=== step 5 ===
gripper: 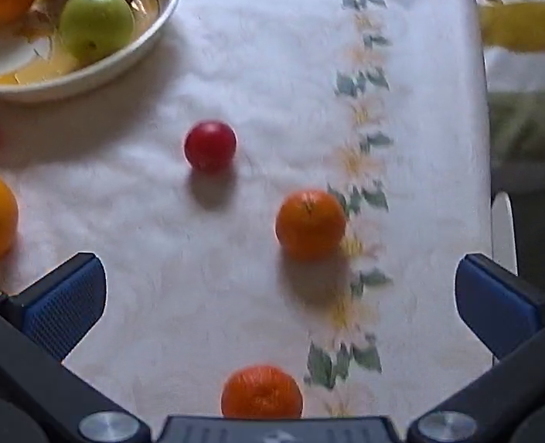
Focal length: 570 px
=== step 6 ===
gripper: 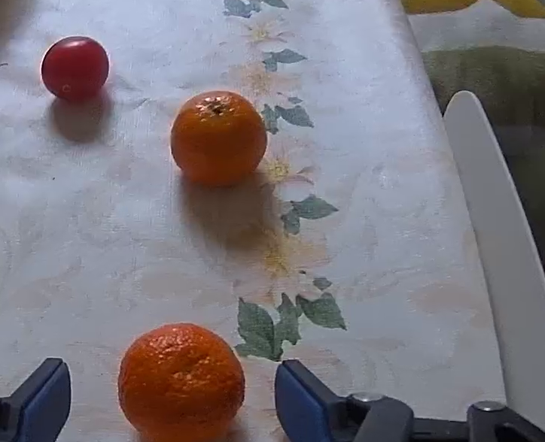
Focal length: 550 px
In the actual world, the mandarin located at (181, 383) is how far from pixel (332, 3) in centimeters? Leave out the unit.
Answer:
24
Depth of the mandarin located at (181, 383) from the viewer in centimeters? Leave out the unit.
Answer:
14
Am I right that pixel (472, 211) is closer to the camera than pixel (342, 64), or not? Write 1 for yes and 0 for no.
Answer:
1
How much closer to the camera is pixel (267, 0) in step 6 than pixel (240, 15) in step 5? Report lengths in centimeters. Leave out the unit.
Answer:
12
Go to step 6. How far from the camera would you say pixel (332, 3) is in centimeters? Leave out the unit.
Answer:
30
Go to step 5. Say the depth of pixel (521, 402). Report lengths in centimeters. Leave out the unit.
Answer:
7
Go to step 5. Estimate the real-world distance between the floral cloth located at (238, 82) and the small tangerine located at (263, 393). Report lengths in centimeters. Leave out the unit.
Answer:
22
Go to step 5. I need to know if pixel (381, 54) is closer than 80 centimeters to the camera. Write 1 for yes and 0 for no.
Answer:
1
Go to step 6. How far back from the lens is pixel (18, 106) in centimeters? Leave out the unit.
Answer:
23
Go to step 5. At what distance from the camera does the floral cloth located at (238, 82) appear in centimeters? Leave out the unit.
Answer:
38
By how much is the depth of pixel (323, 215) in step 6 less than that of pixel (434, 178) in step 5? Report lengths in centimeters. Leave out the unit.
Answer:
11
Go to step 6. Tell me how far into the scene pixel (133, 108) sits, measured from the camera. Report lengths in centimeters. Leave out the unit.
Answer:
24
